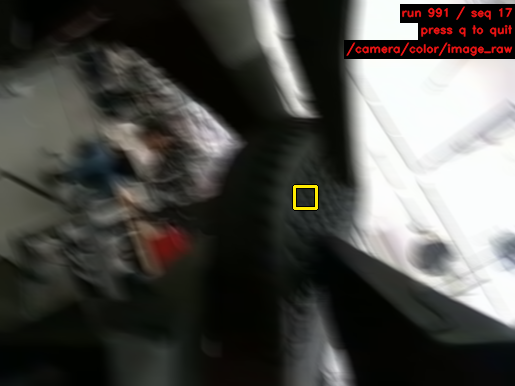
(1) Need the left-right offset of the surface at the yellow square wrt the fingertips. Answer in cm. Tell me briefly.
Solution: Probably 0.9 centimetres right.
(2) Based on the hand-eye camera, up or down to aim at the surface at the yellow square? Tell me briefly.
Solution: I'd say up.
